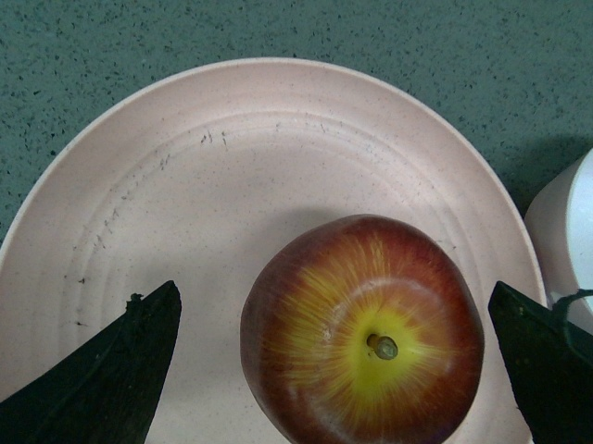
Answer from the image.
Which object is closer to the gripper's fingertips, the apple or the bowl at x=559, y=217?
A: the apple
B: the bowl
A: the apple
Horizontally in the frame, is the plate at x=229, y=157 to the right or left of the hand?
A: left
B: right
A: left
Would carrying the apple to the plate at x=229, y=157 move it farther from the camera or closer to the camera?
A: farther
B: closer
A: farther
